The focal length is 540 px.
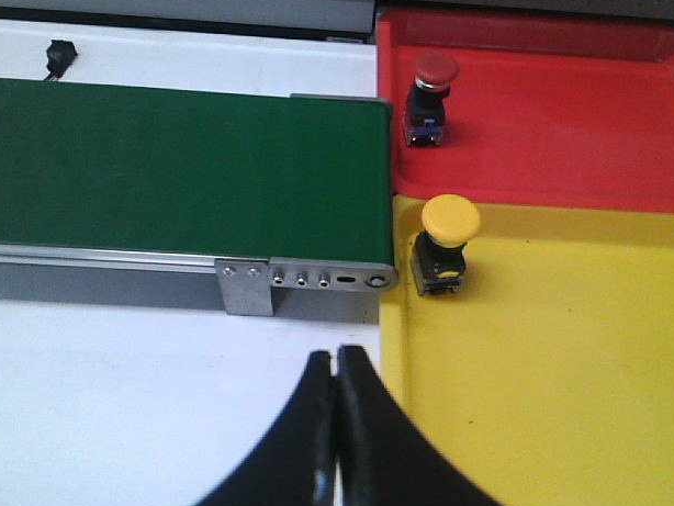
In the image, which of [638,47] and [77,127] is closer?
[77,127]

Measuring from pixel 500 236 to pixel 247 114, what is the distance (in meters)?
0.22

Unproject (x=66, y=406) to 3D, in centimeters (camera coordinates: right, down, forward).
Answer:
(-16.9, 9.6, 34.2)

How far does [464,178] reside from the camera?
46.4 cm

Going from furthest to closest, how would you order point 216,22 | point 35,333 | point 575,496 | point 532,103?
point 216,22 → point 532,103 → point 35,333 → point 575,496

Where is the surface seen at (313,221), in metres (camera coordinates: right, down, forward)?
(-0.015, -0.021, 0.348)

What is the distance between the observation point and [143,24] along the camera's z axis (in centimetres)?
57.0

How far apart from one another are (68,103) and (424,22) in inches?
13.65

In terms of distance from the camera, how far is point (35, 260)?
336 millimetres

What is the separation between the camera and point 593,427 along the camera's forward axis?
13.66 inches

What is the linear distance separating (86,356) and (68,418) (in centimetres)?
4.2

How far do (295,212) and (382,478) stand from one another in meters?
0.29

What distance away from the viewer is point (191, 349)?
0.37m

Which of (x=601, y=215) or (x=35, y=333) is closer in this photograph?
(x=35, y=333)

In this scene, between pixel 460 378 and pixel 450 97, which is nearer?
pixel 460 378

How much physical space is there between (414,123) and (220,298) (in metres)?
0.22

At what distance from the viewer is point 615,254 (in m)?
0.42

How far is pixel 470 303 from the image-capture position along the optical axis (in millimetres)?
394

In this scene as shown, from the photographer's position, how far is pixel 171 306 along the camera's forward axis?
1.268 feet

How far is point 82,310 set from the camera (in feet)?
1.25

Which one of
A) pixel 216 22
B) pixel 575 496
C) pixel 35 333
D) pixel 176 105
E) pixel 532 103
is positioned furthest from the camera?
pixel 216 22

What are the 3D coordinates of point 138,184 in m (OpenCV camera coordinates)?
(-0.131, -0.045, 0.357)

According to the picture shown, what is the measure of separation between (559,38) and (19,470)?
0.58 metres
